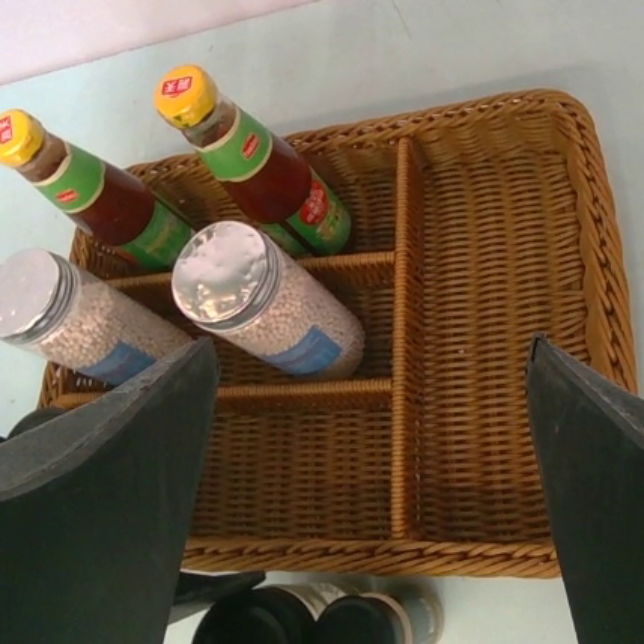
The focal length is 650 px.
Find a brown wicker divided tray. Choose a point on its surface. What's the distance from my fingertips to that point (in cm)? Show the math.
Where the fingertips would meet: at (368, 356), depth ≈ 14.9 cm
Brown wicker divided tray: at (372, 470), depth ≈ 42.5 cm
Ahead = object depth - fingertip depth = 42.5 - 14.9 = 27.6 cm
Right of the fingertips ≈ -0.1 cm
Down from the fingertips ≈ 10.6 cm
Total distance = √(ahead² + right² + down²) = √(27.6² + (-0.1)² + 10.6²) = 29.6 cm
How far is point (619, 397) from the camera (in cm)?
10.8
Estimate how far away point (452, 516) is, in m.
0.397
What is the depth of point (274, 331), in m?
0.353
